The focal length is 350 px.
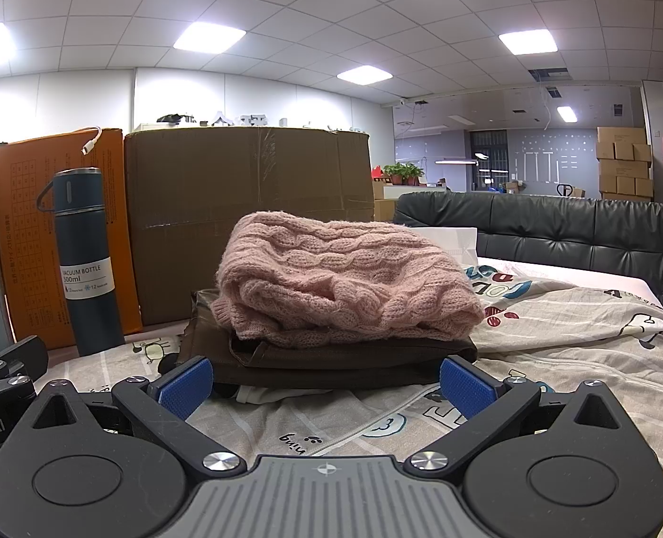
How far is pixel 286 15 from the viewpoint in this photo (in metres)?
2.461

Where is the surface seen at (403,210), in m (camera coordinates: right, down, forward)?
(0.408, -0.332, 1.979)

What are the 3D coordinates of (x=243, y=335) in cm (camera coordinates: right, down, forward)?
(-6.2, 4.7, 24.2)

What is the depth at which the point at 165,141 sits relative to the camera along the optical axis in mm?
414

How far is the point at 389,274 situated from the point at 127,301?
1.083ft

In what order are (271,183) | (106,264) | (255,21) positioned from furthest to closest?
(255,21) → (271,183) → (106,264)

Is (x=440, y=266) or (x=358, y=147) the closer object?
(x=440, y=266)

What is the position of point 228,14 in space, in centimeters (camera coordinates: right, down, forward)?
(-85.7, -213.3, 230.4)

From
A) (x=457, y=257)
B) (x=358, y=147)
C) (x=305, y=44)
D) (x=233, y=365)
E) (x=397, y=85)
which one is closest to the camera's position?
(x=233, y=365)

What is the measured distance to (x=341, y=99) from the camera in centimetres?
484.7

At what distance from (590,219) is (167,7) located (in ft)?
10.153

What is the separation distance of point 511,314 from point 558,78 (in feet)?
15.525

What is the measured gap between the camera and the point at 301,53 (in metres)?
3.349

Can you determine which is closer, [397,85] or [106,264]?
[106,264]

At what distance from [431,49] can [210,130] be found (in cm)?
369.9

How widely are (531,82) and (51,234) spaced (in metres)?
5.127

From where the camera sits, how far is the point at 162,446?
0.202 ft

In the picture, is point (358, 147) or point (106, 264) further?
point (358, 147)

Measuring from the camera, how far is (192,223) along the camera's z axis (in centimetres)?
45.0

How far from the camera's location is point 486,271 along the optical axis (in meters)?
0.527

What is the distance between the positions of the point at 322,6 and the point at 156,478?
125.42 inches

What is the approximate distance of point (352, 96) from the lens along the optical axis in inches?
193.76

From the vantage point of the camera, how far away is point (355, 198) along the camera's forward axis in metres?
0.585
